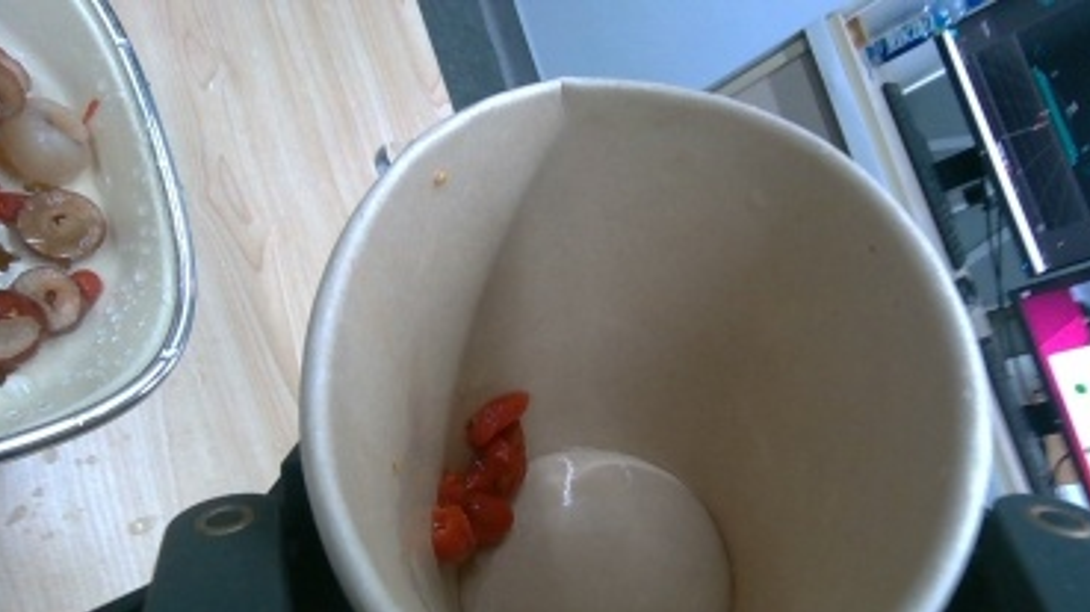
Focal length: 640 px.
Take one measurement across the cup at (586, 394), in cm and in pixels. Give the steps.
True size: about 7.5 cm
Opposite edges: (302, 394), (985, 394)
Apparent size = 985 - 302 = 683 px
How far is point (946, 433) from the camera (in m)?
0.072
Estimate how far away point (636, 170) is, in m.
0.107
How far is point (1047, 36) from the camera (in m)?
1.369
